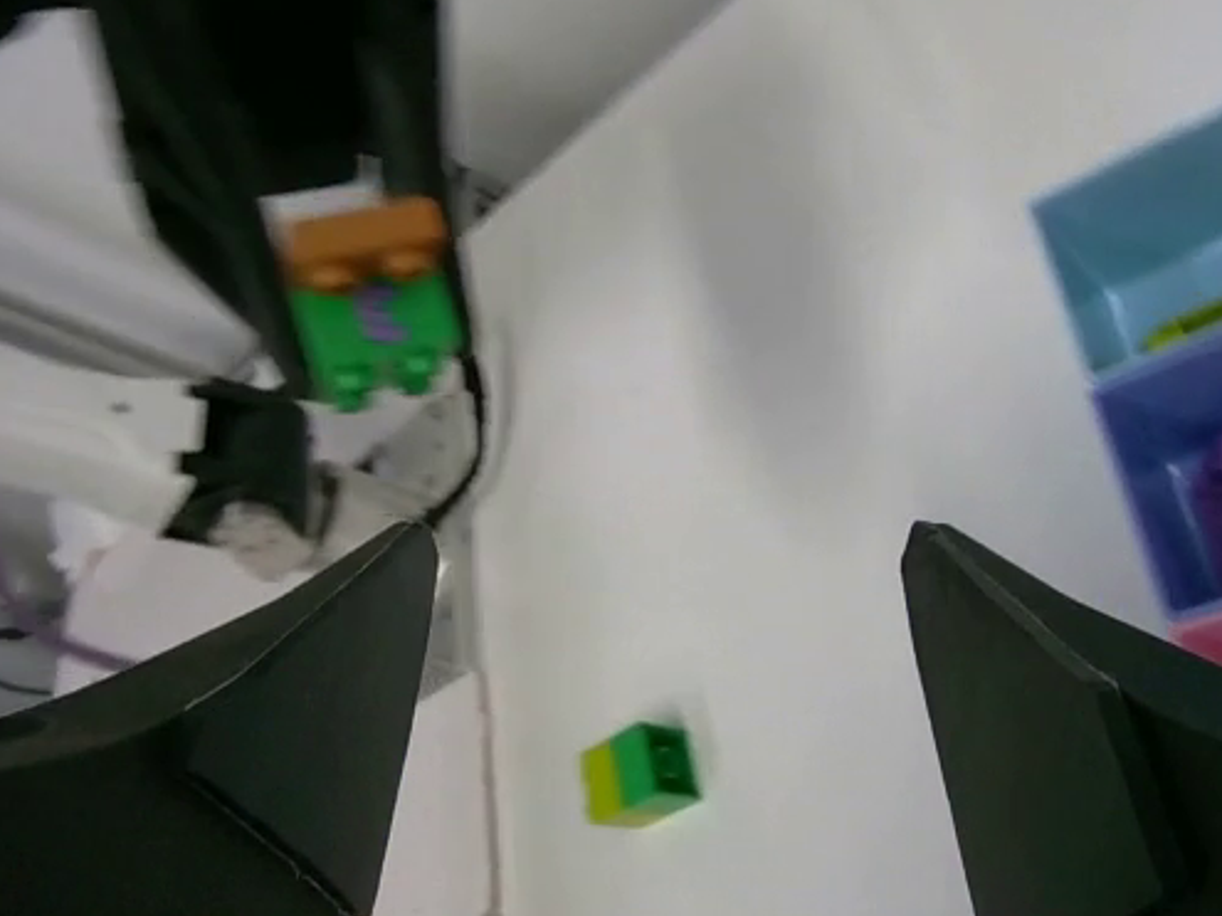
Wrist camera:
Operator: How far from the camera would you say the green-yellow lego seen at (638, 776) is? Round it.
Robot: Roughly 41 cm.
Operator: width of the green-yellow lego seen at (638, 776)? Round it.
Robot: 5 cm or so.
